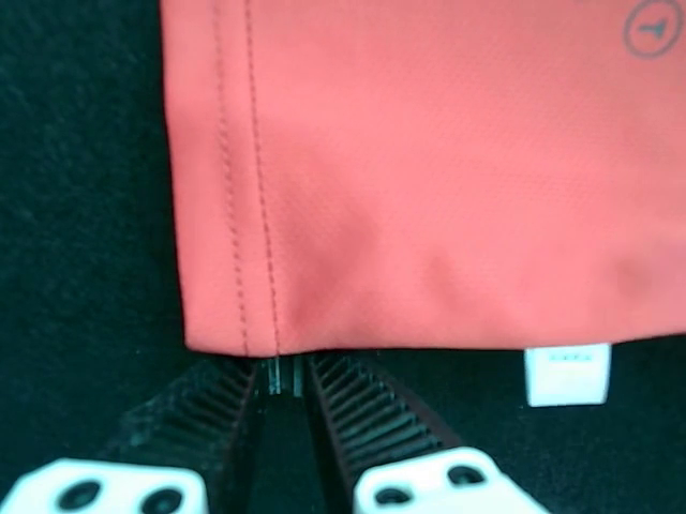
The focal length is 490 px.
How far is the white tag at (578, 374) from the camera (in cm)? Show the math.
Physical size ≈ 2.1 cm
Edge pixels: (526, 377), (609, 373)
Size in the image = √((609 - 526)² + (377 - 373)²) = 83 px
Depth = focal length · physical size / size in the image = 490 · 2.1 / 83 = 12.4 cm
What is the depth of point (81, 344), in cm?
11.6
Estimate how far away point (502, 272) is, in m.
0.114
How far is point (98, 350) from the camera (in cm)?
11.6
